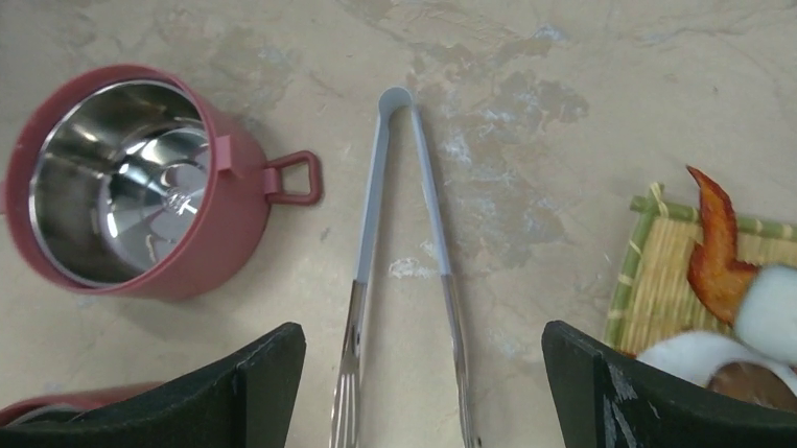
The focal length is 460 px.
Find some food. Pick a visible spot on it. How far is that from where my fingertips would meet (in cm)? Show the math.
Where the fingertips would meet: at (423, 337), depth ≈ 14.8 cm
Food: at (721, 276), depth ≈ 24.5 cm
Forward = object depth − fingertip depth = 24.5 − 14.8 = 9.7 cm
Right of the fingertips ≈ 16.1 cm
Down from the fingertips ≈ -1.6 cm
Distance = √(forward² + right² + down²) = √(9.7² + 16.1² + (-1.6)²) = 18.9 cm
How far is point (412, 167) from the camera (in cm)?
31.0
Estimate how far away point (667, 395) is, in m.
0.084
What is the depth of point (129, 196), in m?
0.338
